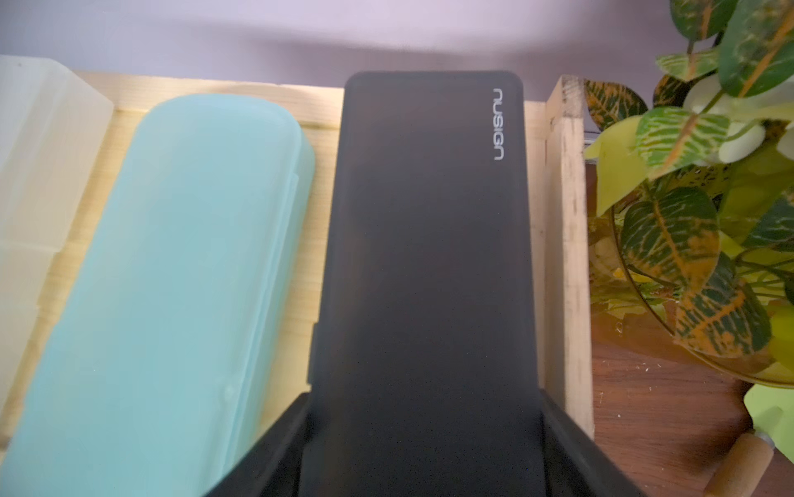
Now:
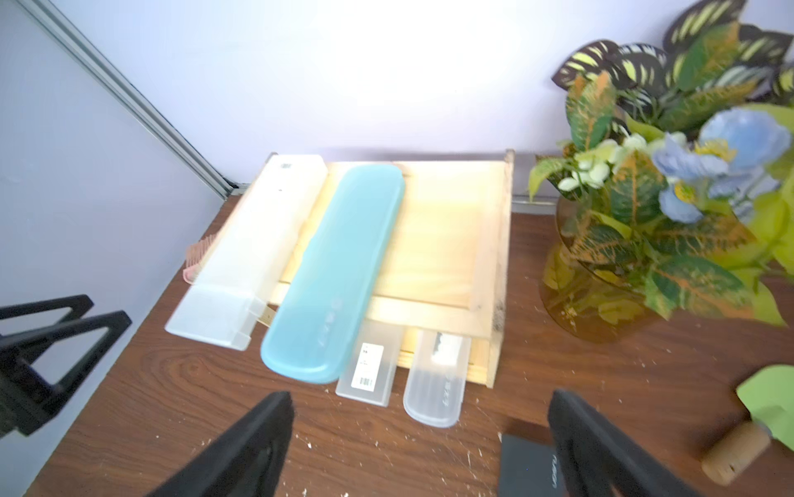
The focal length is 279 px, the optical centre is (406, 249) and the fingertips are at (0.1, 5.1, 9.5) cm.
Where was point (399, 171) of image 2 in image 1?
[292, 114]
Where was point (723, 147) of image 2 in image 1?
out of view
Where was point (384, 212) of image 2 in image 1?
[266, 236]
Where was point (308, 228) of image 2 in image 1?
[66, 268]
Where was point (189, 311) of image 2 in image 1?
out of view
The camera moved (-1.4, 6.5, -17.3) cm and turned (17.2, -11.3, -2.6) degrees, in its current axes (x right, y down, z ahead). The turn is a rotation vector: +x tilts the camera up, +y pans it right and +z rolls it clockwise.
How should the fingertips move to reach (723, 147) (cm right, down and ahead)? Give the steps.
In image 1: out of view, so can't triangulate
Depth by eye ≈ 19.1 cm
Right of the camera ≈ 21.8 cm
Down from the camera ≈ -6.5 cm
From the fingertips = (right, down, depth) − fingertips = (21.8, -6.5, 19.1) − (0.1, 5.1, 9.5) = (21.7, -11.6, 9.6) cm
Between the fingers? no
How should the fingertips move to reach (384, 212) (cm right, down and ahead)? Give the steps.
In image 1: (266, 236)
Lens distortion: small
Corrected for the turn = (266, 236) rotated by (-17.2, 11.3, 2.6) degrees = (326, 314)
Disparity in y = 314 − 212 = 102 px
Pixels from centre = 314 − 249 = 65 px
Depth = (focal length × move down − pixels from centre × move ahead) / disparity = (279 × 6.5 − 65 × (-17.3)) / 102 = (1813.5 − (-1124.5)) / 102 = 2938 / 102 = 28.8 cm
Right of the camera ≈ -2.2 cm
Down from the camera ≈ -3.5 cm
From the fingertips = (right, down, depth) − fingertips = (-2.2, -3.5, 28.8) − (0.1, 5.1, 9.5) = (-2.3, -8.6, 19.3) cm
Between the fingers? no
